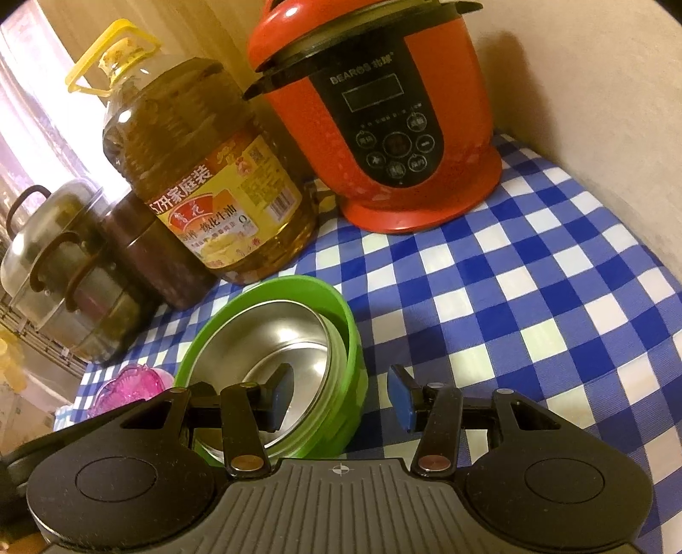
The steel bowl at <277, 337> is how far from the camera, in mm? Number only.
206

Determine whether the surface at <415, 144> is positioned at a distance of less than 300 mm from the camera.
yes

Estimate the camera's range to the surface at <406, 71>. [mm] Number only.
186

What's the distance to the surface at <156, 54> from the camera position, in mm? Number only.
228

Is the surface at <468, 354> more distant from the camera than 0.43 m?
no

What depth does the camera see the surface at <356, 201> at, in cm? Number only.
32.7

